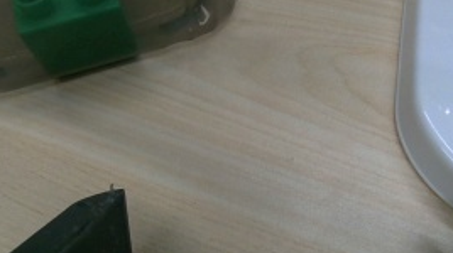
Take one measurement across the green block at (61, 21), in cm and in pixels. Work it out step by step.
Actual span ≈ 3.1 cm
Endpoints: (19, 32), (121, 7)
Span in the image = √((121 - 19)² + (32 - 7)²) = 105 px
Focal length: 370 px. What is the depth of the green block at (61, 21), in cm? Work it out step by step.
Distance = focal length × actual span / span in the image = 370 × 3.1 / 105 = 10.9 cm
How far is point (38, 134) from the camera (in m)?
0.119
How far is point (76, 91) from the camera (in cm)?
12.7
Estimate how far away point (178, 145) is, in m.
0.116
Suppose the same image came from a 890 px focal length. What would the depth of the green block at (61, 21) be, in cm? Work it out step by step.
Distance = focal length × actual span / span in the image = 890 × 3.1 / 105 = 26.3 cm
